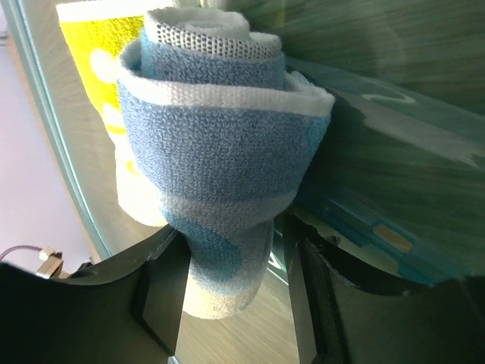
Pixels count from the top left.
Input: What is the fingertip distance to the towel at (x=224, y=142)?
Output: The fingertips are 7.0 centimetres from the towel at (x=224, y=142).
